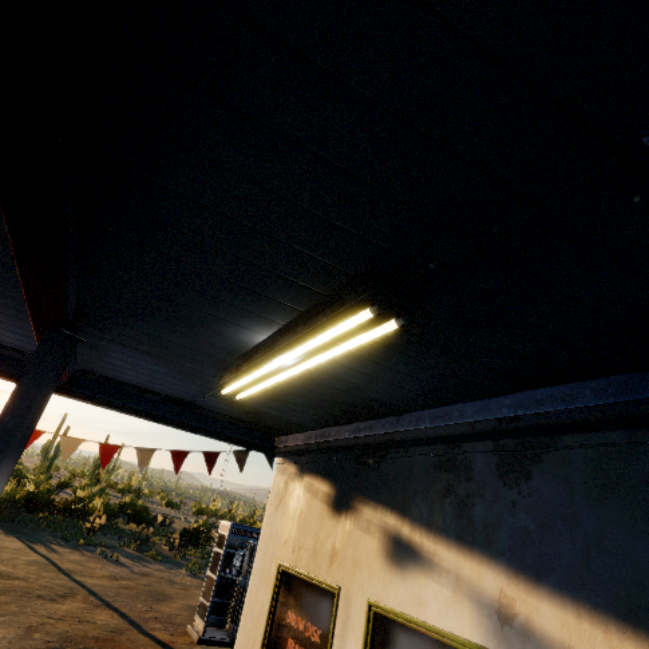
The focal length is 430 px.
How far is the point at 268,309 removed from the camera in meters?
3.05

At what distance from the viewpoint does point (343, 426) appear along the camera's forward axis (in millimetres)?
5853

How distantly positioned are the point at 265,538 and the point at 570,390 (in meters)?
5.67

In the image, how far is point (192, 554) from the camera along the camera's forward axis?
26.8m

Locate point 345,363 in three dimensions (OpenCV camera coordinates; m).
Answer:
(0.18, 0.33, 3.73)

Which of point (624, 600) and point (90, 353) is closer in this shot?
point (624, 600)

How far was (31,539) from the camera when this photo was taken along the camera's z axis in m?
19.1

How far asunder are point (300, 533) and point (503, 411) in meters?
3.88

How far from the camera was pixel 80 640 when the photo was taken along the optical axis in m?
9.74

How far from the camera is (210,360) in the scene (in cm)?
443

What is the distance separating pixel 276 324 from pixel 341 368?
2.93ft

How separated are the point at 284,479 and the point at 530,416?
495cm

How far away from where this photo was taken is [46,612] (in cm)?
1081

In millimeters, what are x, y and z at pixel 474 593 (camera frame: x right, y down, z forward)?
(1171, 2091, 3557)

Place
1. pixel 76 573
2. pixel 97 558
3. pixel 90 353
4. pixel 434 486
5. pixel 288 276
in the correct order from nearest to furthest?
pixel 288 276
pixel 434 486
pixel 90 353
pixel 76 573
pixel 97 558

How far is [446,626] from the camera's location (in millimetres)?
3685

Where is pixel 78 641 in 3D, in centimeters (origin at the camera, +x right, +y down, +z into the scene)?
(-524, 670, 963)

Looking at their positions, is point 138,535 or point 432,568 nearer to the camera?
point 432,568

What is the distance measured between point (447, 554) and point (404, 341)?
6.85 feet

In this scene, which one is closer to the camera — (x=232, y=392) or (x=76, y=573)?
(x=232, y=392)

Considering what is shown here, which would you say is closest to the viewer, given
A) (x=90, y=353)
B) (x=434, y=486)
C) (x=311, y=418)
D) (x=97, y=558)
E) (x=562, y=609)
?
(x=562, y=609)

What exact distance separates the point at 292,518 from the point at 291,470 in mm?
799

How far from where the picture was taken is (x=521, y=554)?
10.9 ft
